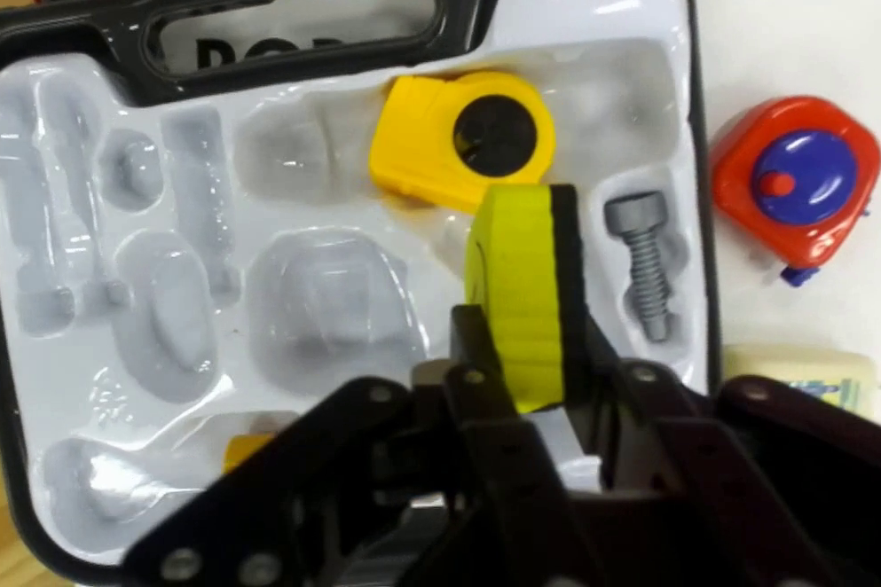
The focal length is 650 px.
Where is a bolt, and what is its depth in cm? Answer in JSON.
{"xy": [646, 258], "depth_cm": 22.7}
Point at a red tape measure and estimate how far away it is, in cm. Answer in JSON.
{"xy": [830, 153], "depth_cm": 23.9}
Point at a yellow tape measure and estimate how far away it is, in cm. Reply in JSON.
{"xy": [423, 138], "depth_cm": 22.9}
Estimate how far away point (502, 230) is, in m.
0.16
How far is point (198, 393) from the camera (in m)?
0.24
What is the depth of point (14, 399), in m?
0.25
